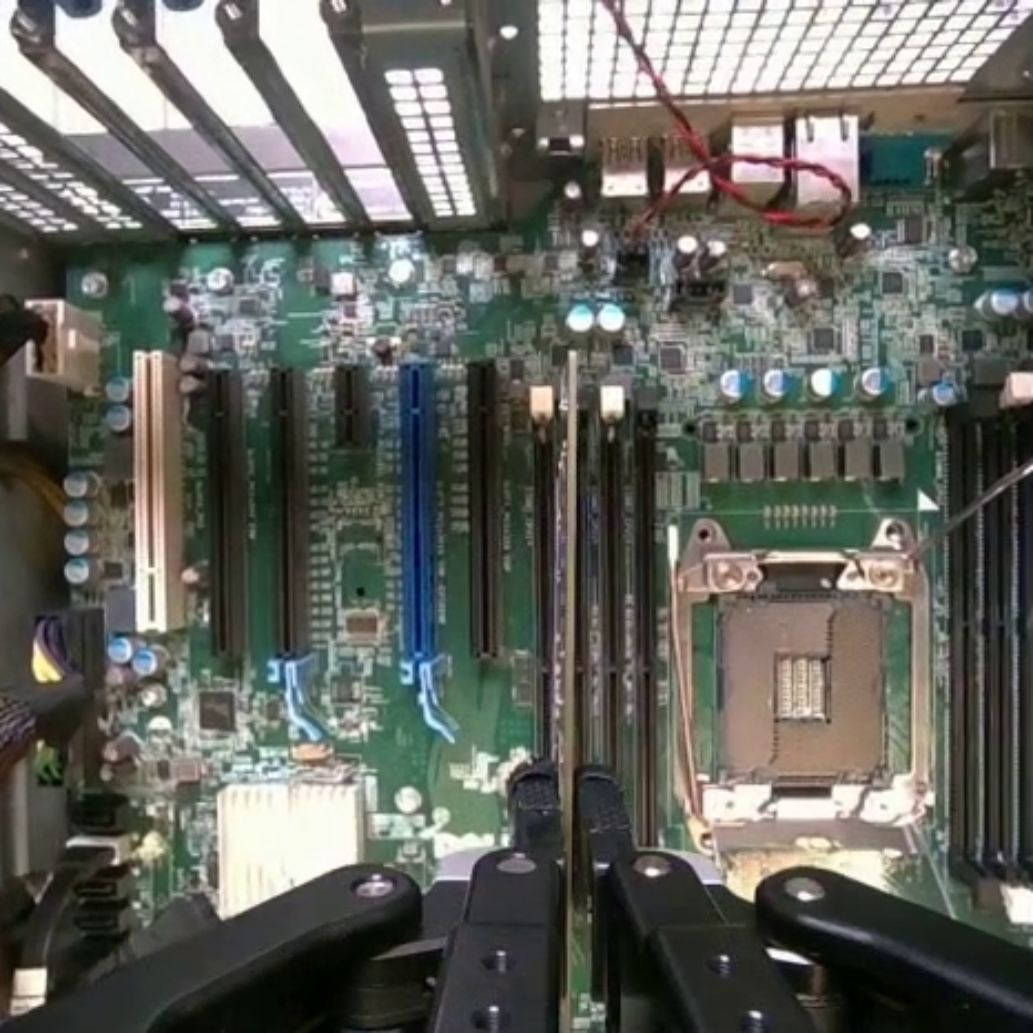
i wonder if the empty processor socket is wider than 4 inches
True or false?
False

